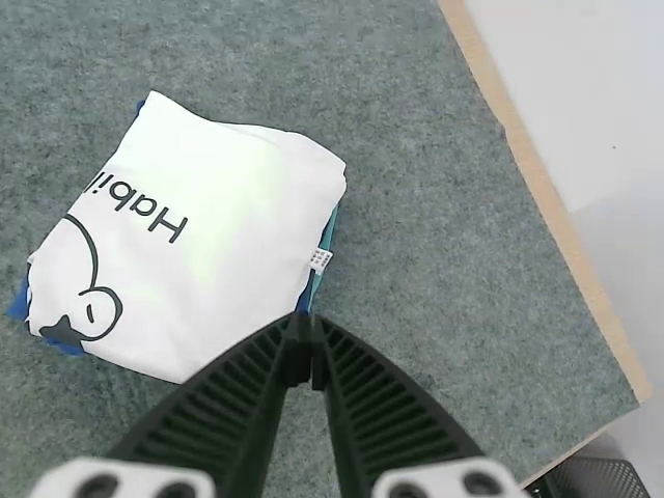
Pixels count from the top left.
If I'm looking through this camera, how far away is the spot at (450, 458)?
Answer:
From where the picture was taken, the spot at (450, 458) is about 8.3 cm away.
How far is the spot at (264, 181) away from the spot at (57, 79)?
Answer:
The Euclidean distance from the spot at (264, 181) to the spot at (57, 79) measures 18.9 cm.
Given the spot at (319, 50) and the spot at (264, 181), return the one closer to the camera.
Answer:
Of the spot at (319, 50) and the spot at (264, 181), the camera is closer to the spot at (264, 181).
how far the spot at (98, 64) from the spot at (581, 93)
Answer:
Going straight from the spot at (98, 64) to the spot at (581, 93) covers 42.2 cm.
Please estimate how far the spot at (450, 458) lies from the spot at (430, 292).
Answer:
The segment joining the spot at (450, 458) and the spot at (430, 292) has a length of 32.2 cm.
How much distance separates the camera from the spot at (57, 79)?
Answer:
The distance from the camera to the spot at (57, 79) is 34.3 cm.
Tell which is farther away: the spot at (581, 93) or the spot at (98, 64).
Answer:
Out of the spot at (581, 93) and the spot at (98, 64), the one further from the camera is the spot at (581, 93).
